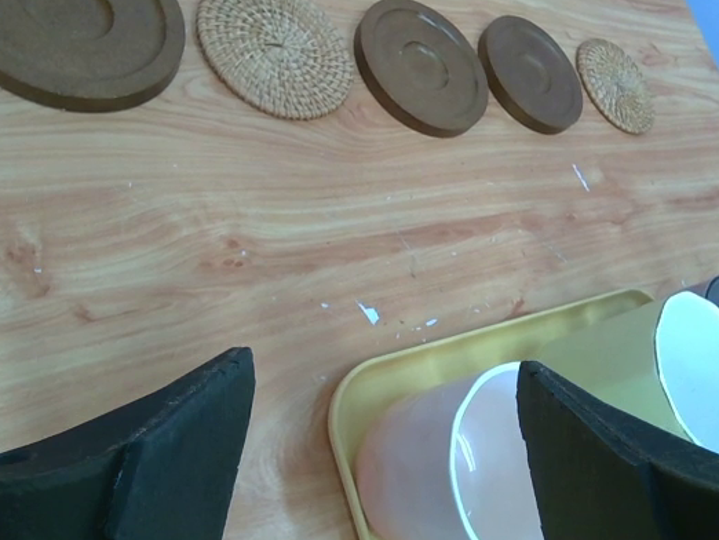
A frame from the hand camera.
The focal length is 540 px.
**Question:** Identify whether the pink cup located at (420, 471) is left or right of the gripper in the image.
Options: right | left
**Answer:** right

